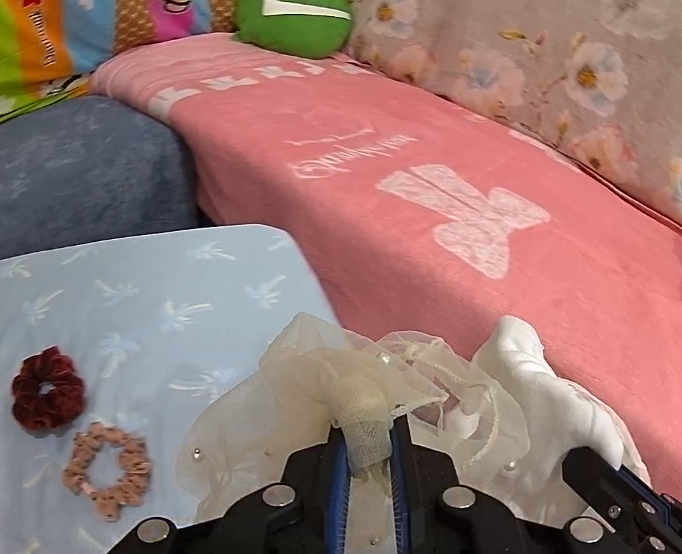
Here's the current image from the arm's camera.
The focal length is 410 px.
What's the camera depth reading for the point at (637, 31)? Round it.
approximately 0.61 m

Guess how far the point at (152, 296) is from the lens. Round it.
approximately 0.40 m

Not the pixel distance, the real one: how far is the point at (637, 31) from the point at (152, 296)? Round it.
approximately 1.03 m

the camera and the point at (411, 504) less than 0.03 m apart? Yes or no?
no

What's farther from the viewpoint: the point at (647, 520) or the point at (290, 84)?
the point at (290, 84)

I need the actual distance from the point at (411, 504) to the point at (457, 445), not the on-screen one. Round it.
approximately 0.06 m

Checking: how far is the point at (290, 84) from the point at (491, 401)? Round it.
approximately 0.85 m

